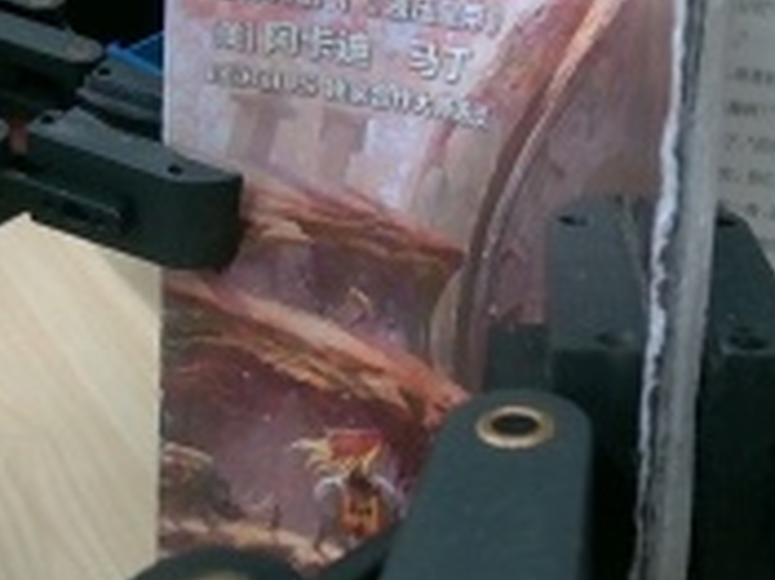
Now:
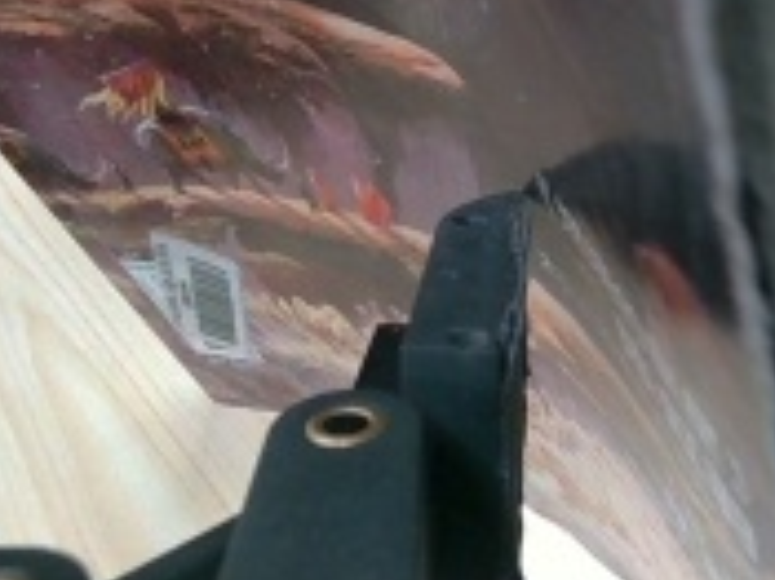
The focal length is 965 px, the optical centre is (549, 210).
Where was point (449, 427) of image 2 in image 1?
on the gripper
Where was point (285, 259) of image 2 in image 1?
out of view
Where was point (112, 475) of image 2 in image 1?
out of view
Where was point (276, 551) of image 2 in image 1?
on the gripper
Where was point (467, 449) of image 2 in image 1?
on the gripper
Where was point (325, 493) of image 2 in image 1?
on the gripper
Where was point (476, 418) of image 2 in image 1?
on the gripper
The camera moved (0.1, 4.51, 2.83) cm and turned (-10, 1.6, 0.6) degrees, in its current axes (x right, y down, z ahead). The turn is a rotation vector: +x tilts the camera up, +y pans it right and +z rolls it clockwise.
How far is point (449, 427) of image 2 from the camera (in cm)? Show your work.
In image 1: it moves with the camera, so can't triangulate
Depth: about 7.6 cm
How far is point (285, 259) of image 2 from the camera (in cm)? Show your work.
In image 1: out of view, so can't triangulate
Depth: about 18.3 cm
